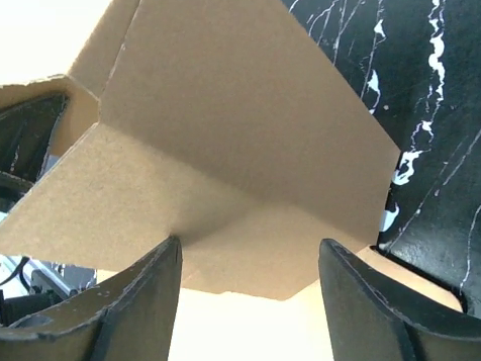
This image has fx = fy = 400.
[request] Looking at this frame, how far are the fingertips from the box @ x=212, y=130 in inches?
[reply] roughly 1.9 inches
